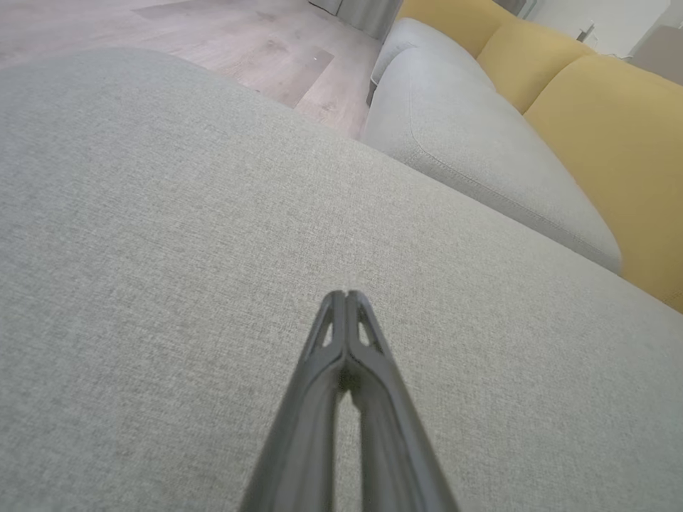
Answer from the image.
Q: Are the camera and the surface at [277, 337] separated by more than 0.3 m?
A: No.
Q: How far is the yellow backrest @ [664, 185] from me, looking through this camera?
A: The yellow backrest @ [664, 185] sits about 0.760 m away.
Q: the camera and the surface at [93, 113] less than 0.1 m apart?
A: No.
Q: The surface at [274, 236] vs the surface at [240, 470], which is nearer the lens?
A: The closer one is the surface at [240, 470].
